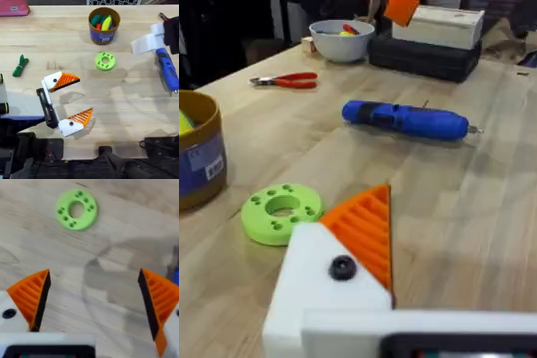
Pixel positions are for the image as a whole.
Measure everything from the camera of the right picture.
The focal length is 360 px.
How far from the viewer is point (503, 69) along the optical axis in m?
0.86

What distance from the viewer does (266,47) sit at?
2.01 m

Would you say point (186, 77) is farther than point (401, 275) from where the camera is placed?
Yes

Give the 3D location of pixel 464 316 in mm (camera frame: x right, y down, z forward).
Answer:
(31, 40, 102)

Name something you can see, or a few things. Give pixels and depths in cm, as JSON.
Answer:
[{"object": "white bowl", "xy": [342, 41], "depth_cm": 80.5}]

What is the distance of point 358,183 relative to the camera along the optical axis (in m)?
0.48

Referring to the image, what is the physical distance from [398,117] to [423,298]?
312 millimetres

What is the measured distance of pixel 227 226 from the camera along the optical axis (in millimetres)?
414

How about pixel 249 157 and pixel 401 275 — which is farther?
pixel 249 157

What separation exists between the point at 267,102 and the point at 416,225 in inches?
16.14

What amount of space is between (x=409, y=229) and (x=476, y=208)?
95 mm

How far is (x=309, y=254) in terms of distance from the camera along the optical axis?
138 mm

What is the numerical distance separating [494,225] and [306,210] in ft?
0.71

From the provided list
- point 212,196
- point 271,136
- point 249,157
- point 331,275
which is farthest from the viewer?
point 271,136

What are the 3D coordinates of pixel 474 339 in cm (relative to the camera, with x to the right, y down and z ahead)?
(3.2, 4.4, 9.6)

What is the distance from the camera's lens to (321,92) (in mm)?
729

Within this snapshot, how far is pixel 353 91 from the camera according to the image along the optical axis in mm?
730

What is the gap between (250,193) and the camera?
462mm
